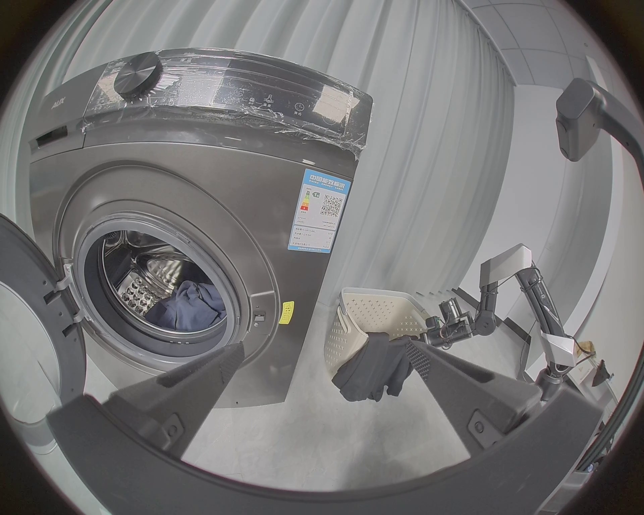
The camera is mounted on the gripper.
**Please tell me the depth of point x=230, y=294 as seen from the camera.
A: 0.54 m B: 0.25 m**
B

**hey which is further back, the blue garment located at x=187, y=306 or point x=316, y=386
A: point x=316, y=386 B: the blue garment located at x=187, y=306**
A

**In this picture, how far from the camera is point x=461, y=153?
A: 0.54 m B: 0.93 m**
B

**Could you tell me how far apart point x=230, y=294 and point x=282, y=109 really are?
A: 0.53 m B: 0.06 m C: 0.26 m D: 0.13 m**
C

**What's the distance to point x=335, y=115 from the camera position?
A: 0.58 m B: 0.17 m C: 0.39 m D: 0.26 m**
B

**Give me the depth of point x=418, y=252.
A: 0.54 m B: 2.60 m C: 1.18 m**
C

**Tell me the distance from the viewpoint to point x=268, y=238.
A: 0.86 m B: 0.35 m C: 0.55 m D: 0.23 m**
D

